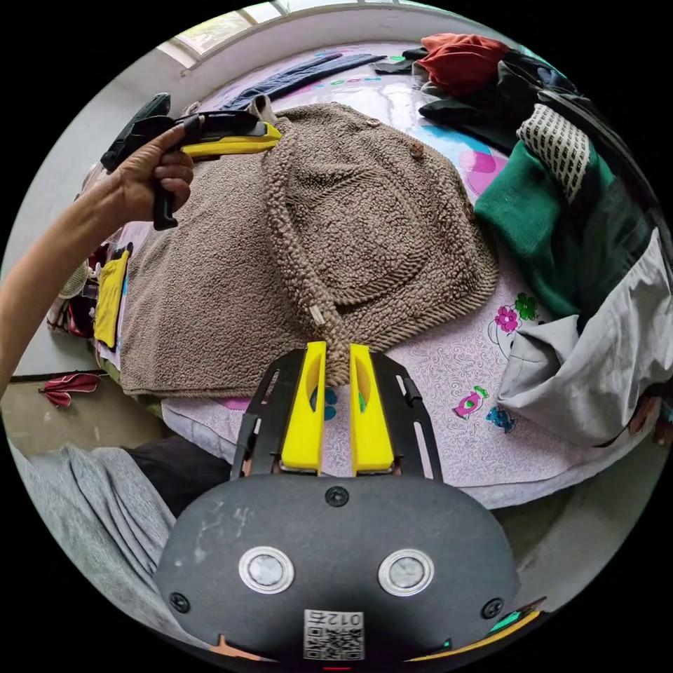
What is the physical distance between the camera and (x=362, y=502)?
43 millimetres

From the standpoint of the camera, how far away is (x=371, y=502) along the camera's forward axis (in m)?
0.042

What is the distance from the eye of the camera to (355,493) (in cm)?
4.5

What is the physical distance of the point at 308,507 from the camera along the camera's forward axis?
41 millimetres
